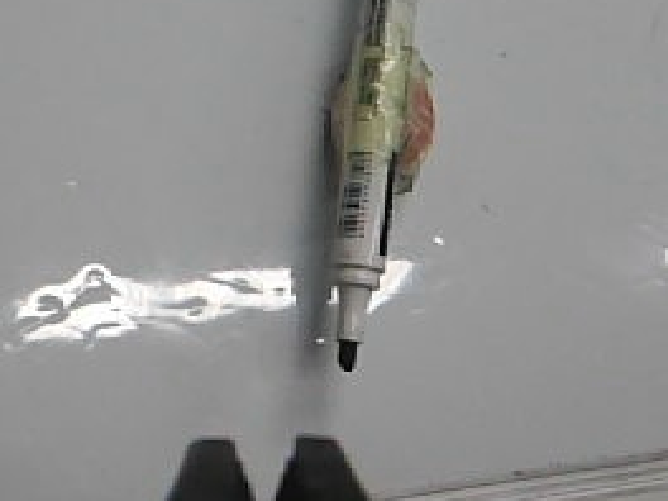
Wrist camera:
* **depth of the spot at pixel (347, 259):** 32.5 centimetres
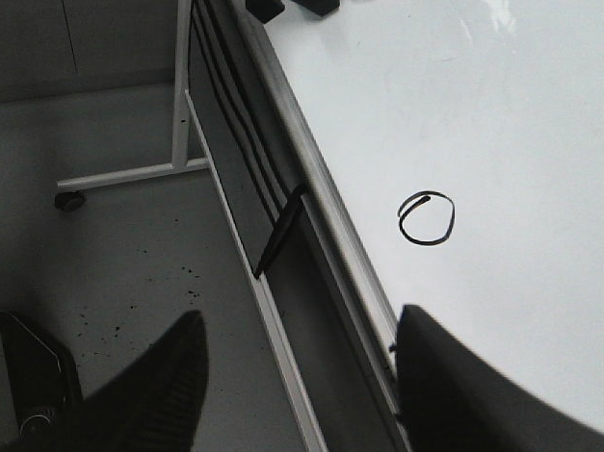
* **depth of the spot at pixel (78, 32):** 112.2 centimetres
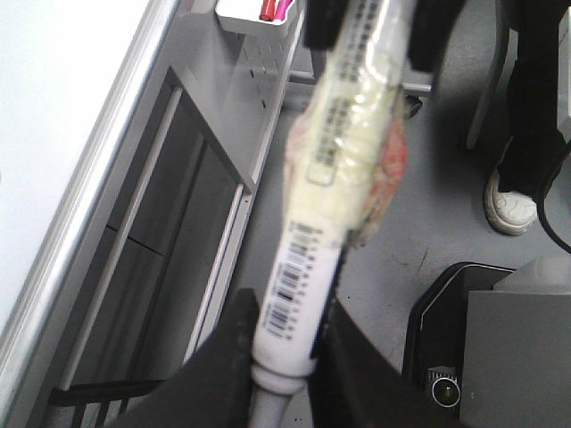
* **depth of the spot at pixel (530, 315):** 63.2 centimetres
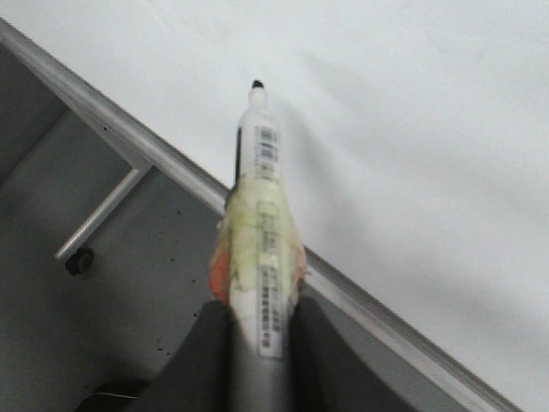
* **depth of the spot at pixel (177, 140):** 28.3 centimetres
